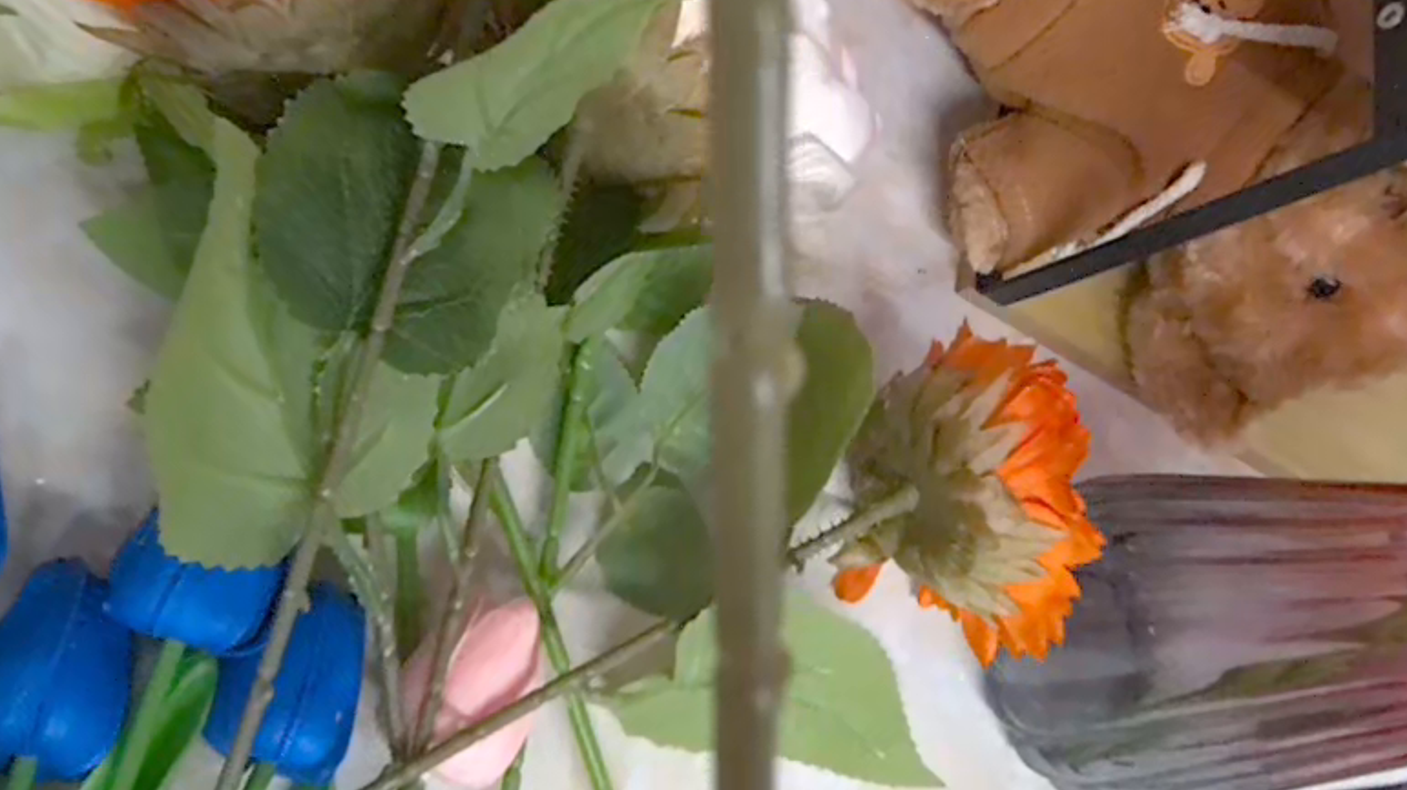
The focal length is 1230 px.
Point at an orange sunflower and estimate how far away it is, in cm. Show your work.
Location: (977, 442)
Opposite edges: (928, 605), (1041, 356)
Size in the image = √((1041 − 928)² + (605 − 356)²) = 273 px
True size ≈ 8.1 cm
Distance = focal length × true size / size in the image = 1230 × 8.1 / 273 = 36.5 cm
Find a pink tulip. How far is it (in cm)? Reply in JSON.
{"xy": [489, 670], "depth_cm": 29.7}
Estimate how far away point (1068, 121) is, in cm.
43.3
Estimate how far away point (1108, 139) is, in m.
0.430
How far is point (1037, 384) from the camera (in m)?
0.349
